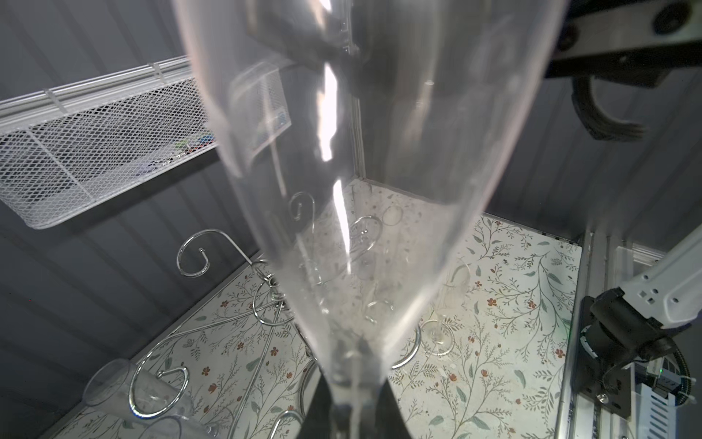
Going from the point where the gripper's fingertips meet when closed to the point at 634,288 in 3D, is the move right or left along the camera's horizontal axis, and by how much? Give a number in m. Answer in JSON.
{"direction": "right", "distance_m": 0.403}

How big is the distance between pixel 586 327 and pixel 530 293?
0.326 feet

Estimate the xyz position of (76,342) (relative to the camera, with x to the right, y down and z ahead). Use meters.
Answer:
(-0.540, 0.225, 0.481)

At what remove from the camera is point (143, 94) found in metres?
0.360

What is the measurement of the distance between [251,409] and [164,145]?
1.501 ft

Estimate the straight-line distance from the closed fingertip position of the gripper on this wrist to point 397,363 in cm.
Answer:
44.0

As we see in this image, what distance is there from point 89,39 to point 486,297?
83.0 centimetres

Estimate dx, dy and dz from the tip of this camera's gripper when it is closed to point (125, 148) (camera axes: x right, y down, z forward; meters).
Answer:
(-0.327, -0.148, 0.262)

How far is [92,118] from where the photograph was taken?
1.061 ft

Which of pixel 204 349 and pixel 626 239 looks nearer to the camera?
pixel 204 349

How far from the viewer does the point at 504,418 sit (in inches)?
15.88

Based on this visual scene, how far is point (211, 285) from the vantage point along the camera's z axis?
0.675 metres

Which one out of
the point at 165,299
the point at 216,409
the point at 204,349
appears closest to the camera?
the point at 216,409

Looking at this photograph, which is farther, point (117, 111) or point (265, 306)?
point (265, 306)

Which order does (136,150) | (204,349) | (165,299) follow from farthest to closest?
(165,299)
(204,349)
(136,150)

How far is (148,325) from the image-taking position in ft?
1.902

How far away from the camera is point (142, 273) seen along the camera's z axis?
0.531 m

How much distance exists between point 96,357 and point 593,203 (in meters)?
1.175

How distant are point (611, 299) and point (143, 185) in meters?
0.830

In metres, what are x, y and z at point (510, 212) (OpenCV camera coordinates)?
(0.480, -0.022, 0.741)

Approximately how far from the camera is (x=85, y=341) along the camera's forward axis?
49.1 centimetres

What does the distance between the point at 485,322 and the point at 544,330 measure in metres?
0.107

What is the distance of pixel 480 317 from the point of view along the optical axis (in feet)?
1.699

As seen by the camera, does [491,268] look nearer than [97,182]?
No

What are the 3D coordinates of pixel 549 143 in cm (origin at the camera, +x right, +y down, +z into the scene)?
(47.3, -16.9, 58.5)

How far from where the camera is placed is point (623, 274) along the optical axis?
1.797 ft

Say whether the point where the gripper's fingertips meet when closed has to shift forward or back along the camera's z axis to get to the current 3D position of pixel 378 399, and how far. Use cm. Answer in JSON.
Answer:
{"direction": "back", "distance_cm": 2.8}
